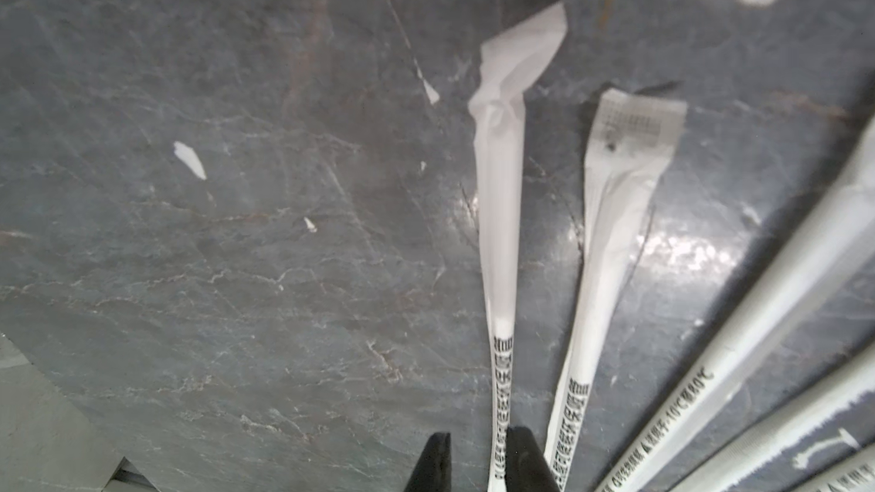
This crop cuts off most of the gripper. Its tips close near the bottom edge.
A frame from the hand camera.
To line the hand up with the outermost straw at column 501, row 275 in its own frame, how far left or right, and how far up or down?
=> Right by 6 millimetres, up by 33 millimetres.
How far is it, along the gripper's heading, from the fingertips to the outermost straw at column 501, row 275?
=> Approx. 24 millimetres.
